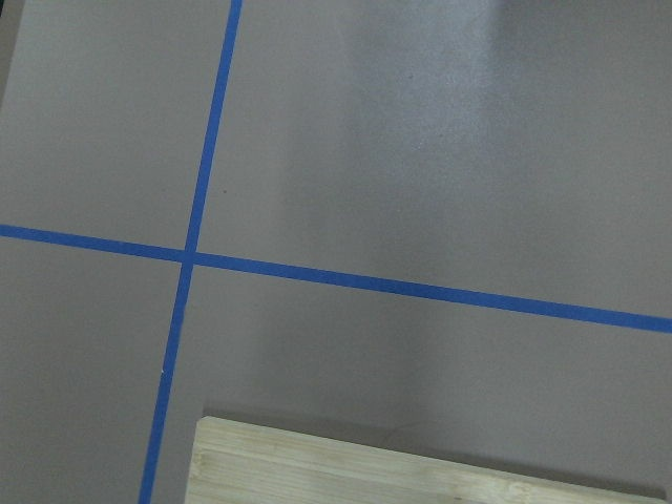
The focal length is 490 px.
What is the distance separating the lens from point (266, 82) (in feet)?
1.321

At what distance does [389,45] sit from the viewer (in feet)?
1.284

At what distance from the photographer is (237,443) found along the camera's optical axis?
0.357 metres

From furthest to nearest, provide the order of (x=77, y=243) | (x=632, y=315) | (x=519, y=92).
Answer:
(x=77, y=243), (x=519, y=92), (x=632, y=315)

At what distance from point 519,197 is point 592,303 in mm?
92

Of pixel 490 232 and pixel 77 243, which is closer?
pixel 490 232

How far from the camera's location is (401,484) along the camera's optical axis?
336 mm

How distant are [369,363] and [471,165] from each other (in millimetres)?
170

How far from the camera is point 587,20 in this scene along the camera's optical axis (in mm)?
371

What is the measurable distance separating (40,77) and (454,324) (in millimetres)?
418

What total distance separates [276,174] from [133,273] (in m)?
0.144

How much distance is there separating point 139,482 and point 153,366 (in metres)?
0.090

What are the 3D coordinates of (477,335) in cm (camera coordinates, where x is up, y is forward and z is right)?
(-6.3, 35.7, 10.3)

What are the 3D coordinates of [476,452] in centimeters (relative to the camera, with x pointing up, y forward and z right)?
(-14.5, 34.8, 10.0)

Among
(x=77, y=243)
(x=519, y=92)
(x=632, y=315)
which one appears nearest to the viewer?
(x=632, y=315)

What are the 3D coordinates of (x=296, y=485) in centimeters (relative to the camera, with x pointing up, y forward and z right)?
(-16.8, 34.6, -2.9)

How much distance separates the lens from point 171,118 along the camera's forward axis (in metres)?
0.412

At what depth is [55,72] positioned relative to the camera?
17.03 inches

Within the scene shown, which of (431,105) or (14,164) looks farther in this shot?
(14,164)

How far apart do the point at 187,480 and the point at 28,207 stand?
26.8cm

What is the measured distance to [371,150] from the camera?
0.384m

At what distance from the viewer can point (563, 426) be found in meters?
0.342

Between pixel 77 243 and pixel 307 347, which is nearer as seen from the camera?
pixel 307 347
